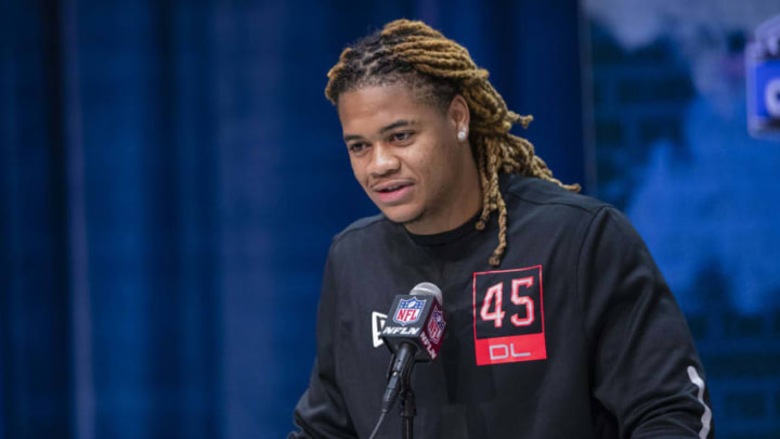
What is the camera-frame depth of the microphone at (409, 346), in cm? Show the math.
Edges: (433, 284), (382, 411)
Actual span across the line of sight: about 17.7 cm
Span in the image = sqrt((433 - 382)^2 + (411 - 284)^2) = 137 px
Focal length: about 4940 px
Distance from the camera = focal length * actual span / span in the image = 4940 * 17.7 / 137 = 638.2 cm
